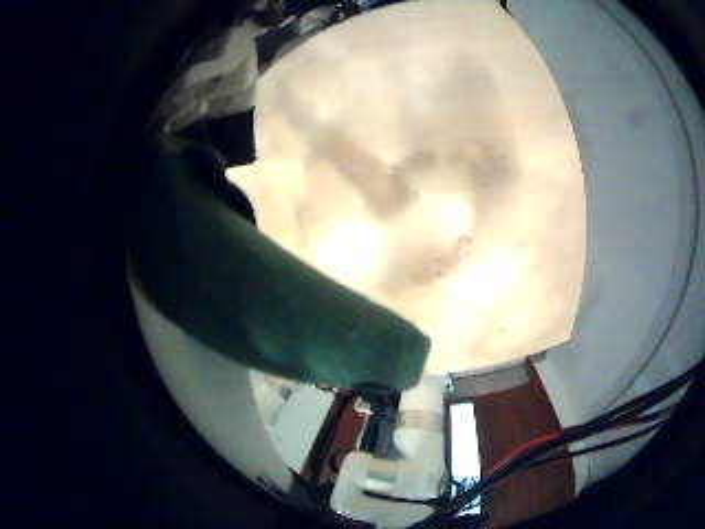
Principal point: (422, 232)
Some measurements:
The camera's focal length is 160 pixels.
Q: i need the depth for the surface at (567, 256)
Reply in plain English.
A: Its depth is about 0.212 m.
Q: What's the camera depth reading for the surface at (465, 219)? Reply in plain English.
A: It's roughly 0.212 m from the lens.
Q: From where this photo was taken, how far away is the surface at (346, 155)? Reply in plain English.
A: The camera is 0.206 m from the surface at (346, 155).
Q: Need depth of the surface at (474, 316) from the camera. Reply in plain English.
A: Roughly 0.241 m from the viewpoint.
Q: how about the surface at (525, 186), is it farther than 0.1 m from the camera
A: Yep.
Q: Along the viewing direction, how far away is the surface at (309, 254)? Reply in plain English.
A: 0.240 m, roughly.
